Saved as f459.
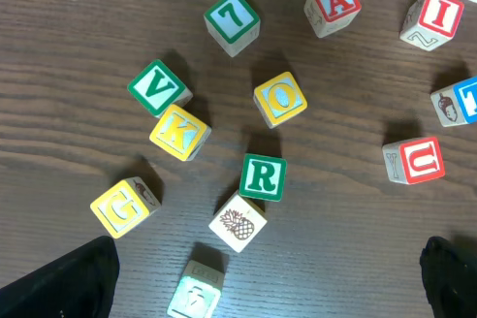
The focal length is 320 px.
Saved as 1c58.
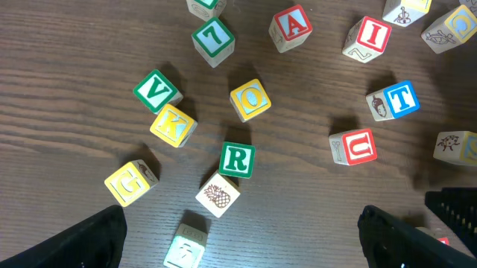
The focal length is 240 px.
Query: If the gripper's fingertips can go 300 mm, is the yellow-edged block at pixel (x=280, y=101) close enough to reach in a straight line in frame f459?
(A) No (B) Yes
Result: (B) Yes
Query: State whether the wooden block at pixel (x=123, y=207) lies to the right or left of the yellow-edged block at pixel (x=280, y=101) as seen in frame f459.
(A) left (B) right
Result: (A) left
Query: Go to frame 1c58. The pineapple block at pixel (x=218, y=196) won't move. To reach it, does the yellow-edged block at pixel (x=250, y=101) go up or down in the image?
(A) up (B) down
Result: (B) down
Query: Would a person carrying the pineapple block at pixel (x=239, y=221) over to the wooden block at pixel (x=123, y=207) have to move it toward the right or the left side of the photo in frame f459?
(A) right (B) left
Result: (B) left
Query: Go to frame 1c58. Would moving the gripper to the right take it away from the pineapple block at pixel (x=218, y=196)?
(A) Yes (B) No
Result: (A) Yes
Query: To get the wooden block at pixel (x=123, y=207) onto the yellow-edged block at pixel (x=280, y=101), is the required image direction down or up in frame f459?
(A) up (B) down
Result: (A) up
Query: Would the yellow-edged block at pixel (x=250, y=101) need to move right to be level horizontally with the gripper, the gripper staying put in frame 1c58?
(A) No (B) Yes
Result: (A) No
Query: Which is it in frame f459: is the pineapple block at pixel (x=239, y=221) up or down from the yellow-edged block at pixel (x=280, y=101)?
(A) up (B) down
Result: (B) down
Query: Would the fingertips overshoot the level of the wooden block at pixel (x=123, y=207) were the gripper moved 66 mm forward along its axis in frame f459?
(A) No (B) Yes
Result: (A) No
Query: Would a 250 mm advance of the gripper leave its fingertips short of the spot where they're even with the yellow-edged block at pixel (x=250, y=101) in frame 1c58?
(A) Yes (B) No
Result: (B) No
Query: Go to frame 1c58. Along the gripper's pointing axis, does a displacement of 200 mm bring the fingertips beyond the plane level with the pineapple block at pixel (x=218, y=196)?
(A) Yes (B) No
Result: (A) Yes
